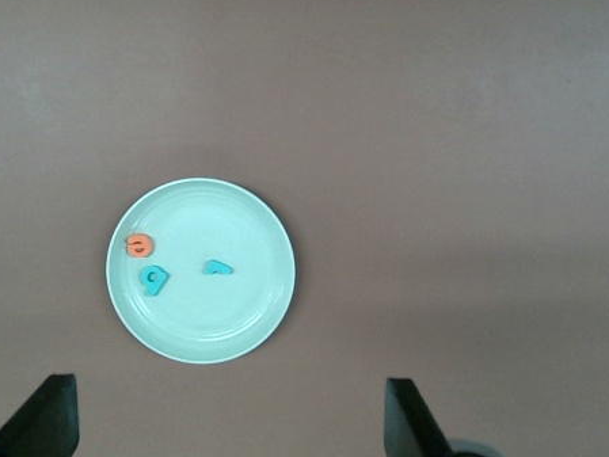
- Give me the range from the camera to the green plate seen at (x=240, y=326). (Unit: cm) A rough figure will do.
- It's roughly 58 cm from the lens.
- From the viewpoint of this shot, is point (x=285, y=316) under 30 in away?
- yes
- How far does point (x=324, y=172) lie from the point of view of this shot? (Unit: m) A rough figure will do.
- Its depth is about 0.57 m.
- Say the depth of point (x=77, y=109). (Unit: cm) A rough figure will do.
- That's 54 cm.
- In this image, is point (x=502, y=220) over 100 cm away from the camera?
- no
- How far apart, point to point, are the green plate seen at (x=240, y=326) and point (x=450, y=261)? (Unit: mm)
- Looks like 240 mm.
